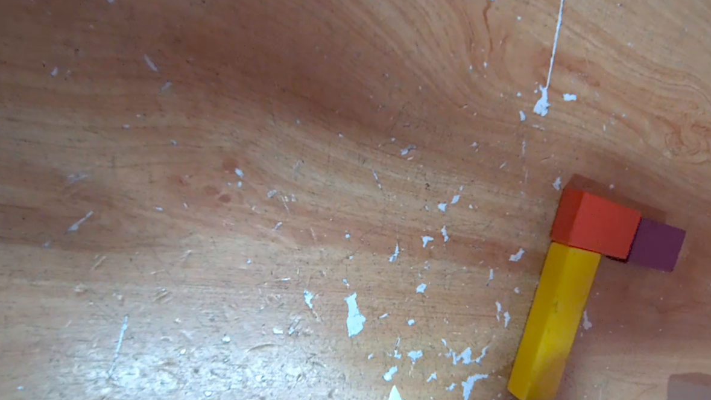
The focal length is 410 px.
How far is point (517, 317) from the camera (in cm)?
24.1
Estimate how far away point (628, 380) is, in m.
0.320
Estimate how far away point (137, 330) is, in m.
0.146
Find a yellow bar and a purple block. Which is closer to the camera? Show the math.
Yellow bar: at (571, 265), depth ≈ 23.2 cm
Purple block: at (659, 239), depth ≈ 26.5 cm
Compare the depths: 23.2 < 26.5
Closer: yellow bar
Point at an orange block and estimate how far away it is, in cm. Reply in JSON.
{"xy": [595, 224], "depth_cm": 23.1}
